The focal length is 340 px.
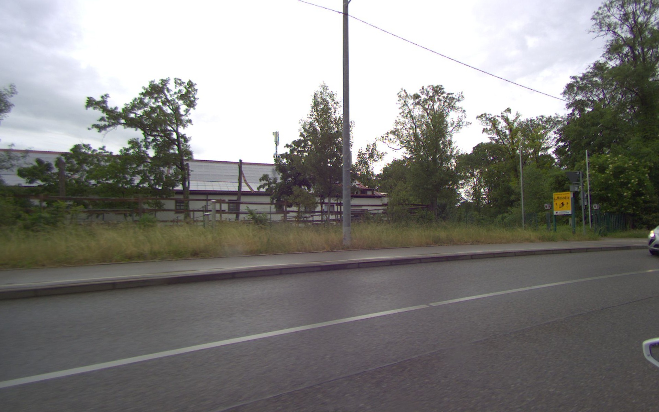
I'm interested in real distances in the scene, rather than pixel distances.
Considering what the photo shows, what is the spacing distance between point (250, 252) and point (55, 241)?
4.78 m

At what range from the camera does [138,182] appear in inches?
1480

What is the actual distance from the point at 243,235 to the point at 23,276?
5.97 metres

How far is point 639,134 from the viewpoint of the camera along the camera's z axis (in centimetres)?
3063

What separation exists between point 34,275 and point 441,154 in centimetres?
2125

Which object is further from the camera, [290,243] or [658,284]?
[290,243]

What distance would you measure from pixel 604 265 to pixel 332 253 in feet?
24.1

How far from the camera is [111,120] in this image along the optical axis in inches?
1447

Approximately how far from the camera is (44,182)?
3289 cm

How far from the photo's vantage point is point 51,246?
27.4ft

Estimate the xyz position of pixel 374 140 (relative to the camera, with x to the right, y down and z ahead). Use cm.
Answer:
(228, -351, 1825)

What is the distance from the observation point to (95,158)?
3782 centimetres

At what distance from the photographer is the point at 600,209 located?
2550 cm

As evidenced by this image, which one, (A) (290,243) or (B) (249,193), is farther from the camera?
(B) (249,193)

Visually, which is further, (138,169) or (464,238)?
(138,169)

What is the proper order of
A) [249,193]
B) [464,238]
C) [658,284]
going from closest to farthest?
[658,284] → [464,238] → [249,193]

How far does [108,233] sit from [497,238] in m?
15.0

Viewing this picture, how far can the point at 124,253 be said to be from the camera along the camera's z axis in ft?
28.7

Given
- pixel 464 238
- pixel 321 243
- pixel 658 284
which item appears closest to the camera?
pixel 658 284

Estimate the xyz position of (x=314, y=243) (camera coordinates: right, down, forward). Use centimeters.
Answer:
(-60, 114, 1156)

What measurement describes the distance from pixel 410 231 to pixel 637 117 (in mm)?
30742

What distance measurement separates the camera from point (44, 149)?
52.7 meters

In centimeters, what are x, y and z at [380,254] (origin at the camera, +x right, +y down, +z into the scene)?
(136, 124, 942)
